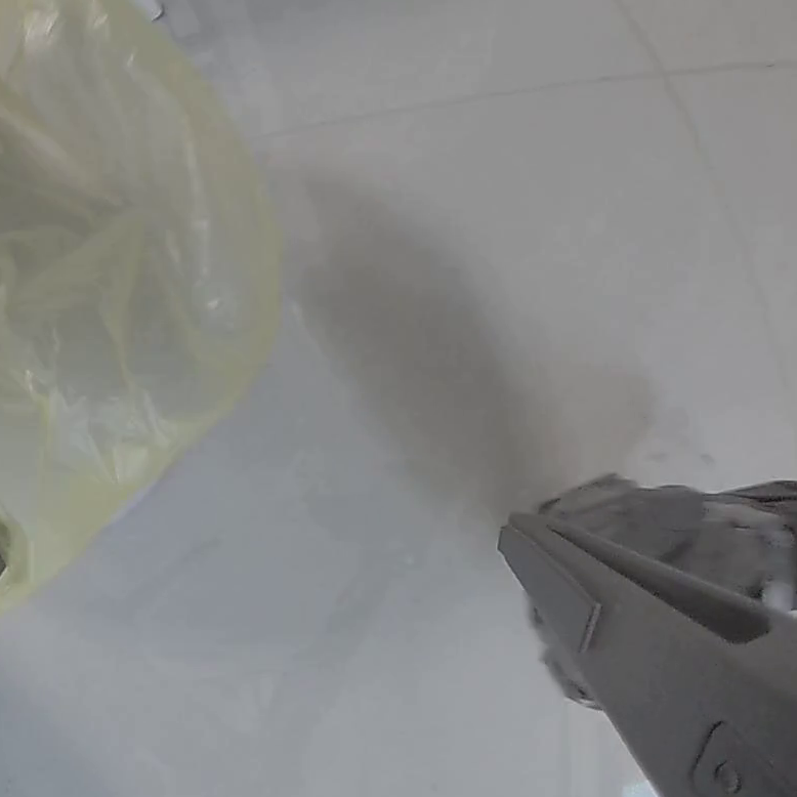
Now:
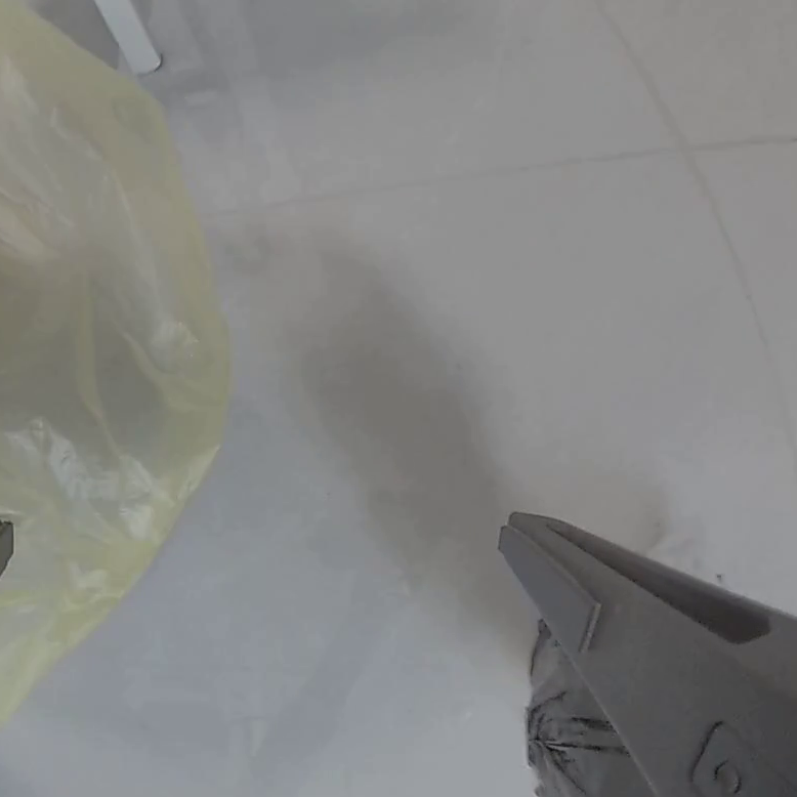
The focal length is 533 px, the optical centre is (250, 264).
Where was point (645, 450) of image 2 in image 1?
[629, 351]
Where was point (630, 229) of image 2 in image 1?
[609, 149]
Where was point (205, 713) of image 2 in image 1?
[217, 615]
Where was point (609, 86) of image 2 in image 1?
[587, 21]
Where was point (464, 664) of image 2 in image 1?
[464, 557]
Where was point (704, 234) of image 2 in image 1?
[681, 153]
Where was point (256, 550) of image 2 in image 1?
[262, 453]
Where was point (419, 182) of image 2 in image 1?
[407, 111]
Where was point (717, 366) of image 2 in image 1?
[697, 274]
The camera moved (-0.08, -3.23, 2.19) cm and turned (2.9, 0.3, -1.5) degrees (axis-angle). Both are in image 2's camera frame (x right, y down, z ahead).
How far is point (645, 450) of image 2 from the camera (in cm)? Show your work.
Match in image 1: (629, 351)
Lens distortion: too large to triangulate
Depth by eye ≈ 23.8 cm
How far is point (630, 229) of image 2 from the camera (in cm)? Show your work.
Match in image 1: (609, 149)
Lens distortion: too large to triangulate
Depth by eye ≈ 29.0 cm
